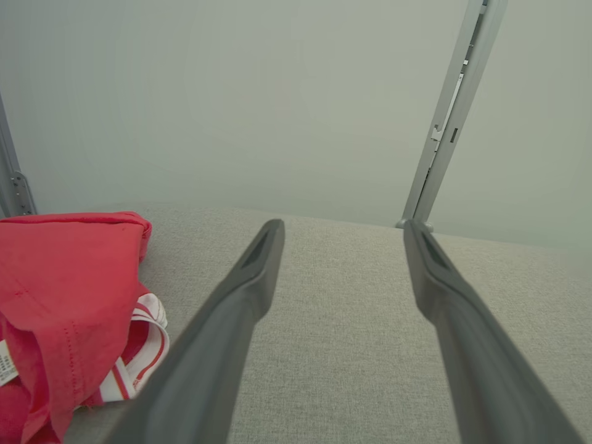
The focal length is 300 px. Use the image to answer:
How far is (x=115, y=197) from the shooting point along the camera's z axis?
808 mm

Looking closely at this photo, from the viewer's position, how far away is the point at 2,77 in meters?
0.676

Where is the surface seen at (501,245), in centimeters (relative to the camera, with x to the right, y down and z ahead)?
(35.7, 4.2, 48.9)

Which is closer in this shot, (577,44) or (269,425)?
(269,425)

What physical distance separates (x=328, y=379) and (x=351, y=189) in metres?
0.570

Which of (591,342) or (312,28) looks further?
(312,28)

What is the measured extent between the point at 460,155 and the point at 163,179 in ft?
2.416

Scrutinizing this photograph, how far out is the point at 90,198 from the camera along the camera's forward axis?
32.18 inches

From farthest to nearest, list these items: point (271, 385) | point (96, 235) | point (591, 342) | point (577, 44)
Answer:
point (577, 44)
point (591, 342)
point (96, 235)
point (271, 385)

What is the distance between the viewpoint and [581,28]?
21.21 inches

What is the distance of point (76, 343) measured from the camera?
176mm

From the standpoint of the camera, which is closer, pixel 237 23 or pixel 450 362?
pixel 450 362

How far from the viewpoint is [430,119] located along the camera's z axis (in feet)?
2.176

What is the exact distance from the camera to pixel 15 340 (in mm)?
188

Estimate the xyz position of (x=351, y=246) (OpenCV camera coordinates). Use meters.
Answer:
(0.077, 0.035, 0.416)

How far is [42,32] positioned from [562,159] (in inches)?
47.58

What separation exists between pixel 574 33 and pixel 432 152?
37.9 cm

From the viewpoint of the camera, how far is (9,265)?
0.729ft

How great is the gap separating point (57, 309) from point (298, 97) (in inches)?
23.30

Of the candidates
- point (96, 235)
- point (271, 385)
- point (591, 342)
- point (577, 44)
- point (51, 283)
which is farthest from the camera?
point (577, 44)

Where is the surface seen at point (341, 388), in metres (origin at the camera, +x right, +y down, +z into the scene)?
(0.037, 0.134, 0.242)

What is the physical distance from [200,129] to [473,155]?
657 millimetres

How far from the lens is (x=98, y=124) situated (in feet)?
2.361
